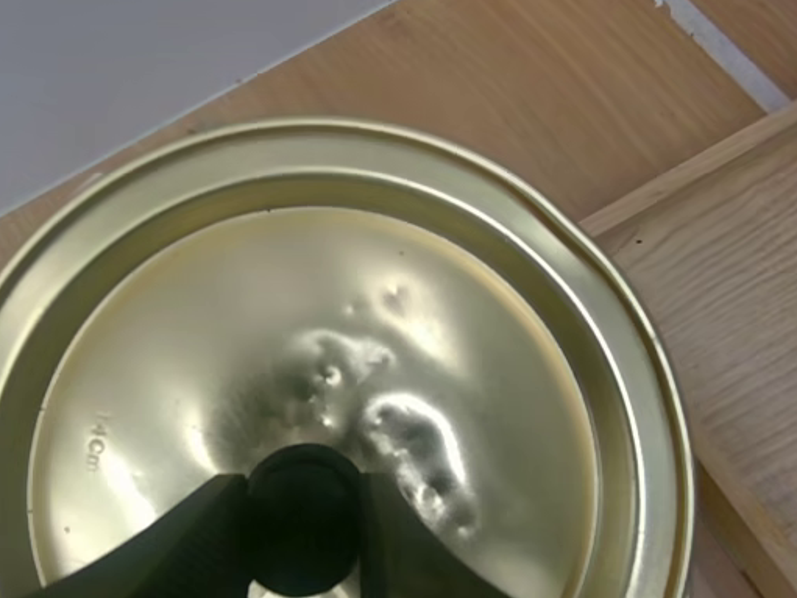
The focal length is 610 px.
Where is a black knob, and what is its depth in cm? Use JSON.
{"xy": [303, 523], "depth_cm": 11.8}
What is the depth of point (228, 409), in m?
0.146
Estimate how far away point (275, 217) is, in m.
0.150
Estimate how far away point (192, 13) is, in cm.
28.9
